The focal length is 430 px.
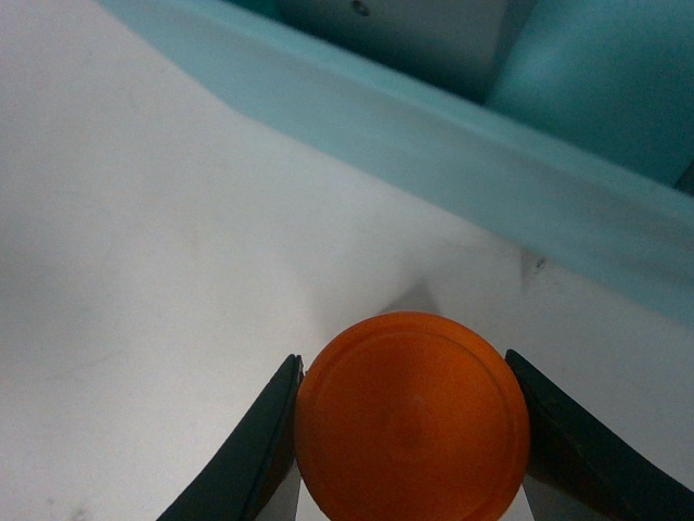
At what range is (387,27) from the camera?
5.66 inches

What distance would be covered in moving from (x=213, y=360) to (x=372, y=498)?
0.373ft

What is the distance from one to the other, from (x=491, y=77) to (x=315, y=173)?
74 mm

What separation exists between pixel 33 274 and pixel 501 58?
0.213 meters

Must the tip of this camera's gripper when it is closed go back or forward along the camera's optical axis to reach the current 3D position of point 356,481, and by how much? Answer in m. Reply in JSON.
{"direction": "back", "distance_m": 0.022}

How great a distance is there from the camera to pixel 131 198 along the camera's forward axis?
188 mm

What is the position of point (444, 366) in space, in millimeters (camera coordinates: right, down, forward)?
(19, 19, 83)

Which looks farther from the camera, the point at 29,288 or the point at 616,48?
the point at 29,288

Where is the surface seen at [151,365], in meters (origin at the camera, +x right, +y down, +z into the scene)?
(-0.081, 0.041, 0.178)

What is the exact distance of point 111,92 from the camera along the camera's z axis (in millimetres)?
196

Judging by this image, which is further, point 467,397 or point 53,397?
point 53,397

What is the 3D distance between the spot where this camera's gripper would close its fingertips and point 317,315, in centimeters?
7.3

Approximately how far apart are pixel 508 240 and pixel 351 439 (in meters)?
0.108

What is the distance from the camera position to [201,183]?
0.184 meters

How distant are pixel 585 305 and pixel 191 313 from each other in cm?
15.3

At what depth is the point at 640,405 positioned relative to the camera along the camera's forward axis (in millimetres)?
152

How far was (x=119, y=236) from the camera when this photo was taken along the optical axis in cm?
18.7

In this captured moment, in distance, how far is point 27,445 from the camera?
18.2cm

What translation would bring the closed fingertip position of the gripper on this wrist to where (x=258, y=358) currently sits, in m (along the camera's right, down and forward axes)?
(-0.043, 0.015, 0.072)

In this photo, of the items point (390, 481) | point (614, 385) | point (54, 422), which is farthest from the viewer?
point (54, 422)

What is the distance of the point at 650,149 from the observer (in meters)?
0.157

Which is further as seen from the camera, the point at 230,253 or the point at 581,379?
the point at 230,253

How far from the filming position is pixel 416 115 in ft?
0.243

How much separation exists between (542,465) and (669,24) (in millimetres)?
174

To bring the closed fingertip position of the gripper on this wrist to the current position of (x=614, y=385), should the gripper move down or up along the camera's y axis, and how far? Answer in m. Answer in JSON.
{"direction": "down", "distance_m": 0.021}

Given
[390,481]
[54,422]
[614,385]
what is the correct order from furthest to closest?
[54,422] → [614,385] → [390,481]

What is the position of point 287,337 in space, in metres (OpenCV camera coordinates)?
(-0.024, 0.028, 0.171)
